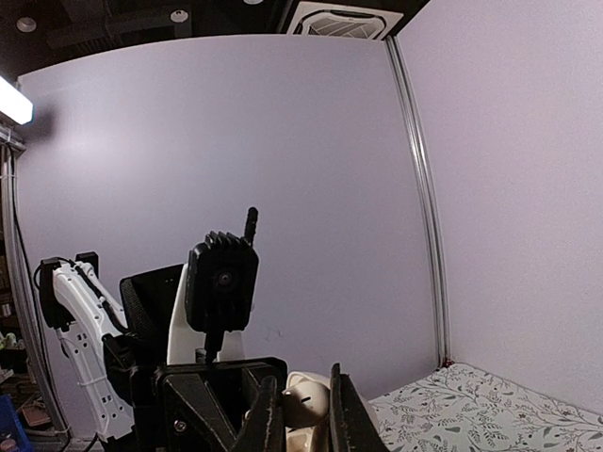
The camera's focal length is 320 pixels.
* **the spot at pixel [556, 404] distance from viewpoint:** 43.0 cm
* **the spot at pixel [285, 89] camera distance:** 73.0 cm
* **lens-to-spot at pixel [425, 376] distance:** 80.4 cm
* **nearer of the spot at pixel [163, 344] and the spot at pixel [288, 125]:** The spot at pixel [163, 344]
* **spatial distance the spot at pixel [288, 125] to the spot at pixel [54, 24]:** 257.8 cm
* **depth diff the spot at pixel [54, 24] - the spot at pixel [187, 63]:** 101.5 cm
